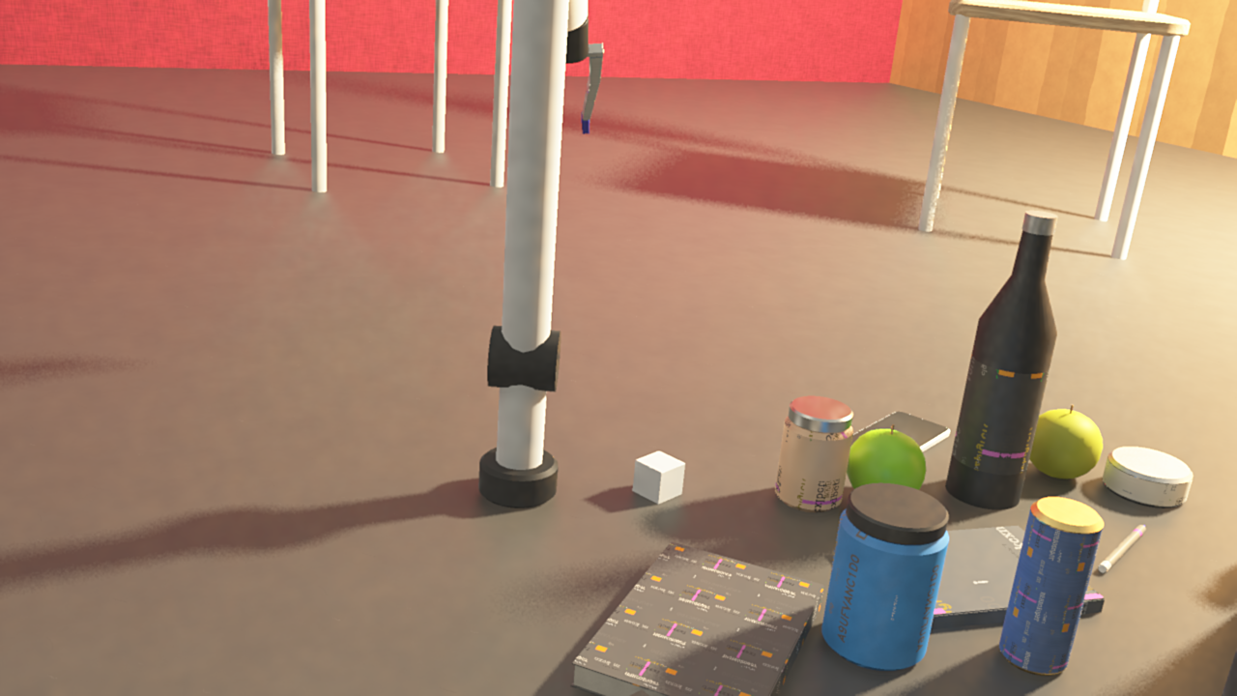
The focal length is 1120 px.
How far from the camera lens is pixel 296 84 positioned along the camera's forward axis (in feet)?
11.775

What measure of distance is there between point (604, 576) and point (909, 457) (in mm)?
341

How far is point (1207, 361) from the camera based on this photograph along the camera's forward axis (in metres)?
1.664

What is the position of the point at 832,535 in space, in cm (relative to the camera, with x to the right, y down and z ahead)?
(20.5, 17.9, 107.0)

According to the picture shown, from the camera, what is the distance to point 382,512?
1.041 meters

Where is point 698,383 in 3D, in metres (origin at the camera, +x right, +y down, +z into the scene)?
(0.101, 0.045, 1.414)

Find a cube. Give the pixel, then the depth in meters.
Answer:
(658,477), 1.091 meters

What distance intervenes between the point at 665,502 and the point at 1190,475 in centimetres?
56.5

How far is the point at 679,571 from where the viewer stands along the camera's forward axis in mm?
946

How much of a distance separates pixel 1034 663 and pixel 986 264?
134.6 centimetres

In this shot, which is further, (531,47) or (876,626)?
(531,47)

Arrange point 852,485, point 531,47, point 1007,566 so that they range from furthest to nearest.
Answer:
1. point 852,485
2. point 1007,566
3. point 531,47

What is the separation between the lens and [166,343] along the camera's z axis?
1396 millimetres

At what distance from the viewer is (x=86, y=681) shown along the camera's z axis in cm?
78.5

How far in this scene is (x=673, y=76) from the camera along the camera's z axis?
4.620 metres

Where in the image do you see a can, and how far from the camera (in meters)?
[1147, 477], 1.173 meters

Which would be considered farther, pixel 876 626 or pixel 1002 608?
pixel 1002 608

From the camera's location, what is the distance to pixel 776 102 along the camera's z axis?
13.553ft

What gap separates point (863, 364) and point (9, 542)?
1.039 metres
